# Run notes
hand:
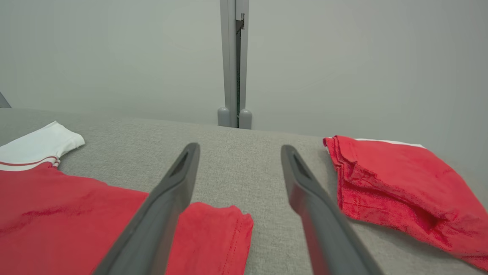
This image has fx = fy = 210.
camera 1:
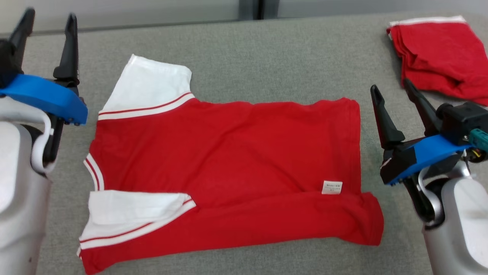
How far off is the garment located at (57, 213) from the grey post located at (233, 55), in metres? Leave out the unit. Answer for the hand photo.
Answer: 0.498
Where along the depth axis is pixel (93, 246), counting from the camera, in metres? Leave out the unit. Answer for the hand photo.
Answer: 0.185
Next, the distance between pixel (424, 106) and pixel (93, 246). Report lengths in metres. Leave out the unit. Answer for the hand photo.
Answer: 0.743
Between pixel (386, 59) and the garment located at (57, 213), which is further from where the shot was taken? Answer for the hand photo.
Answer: pixel (386, 59)
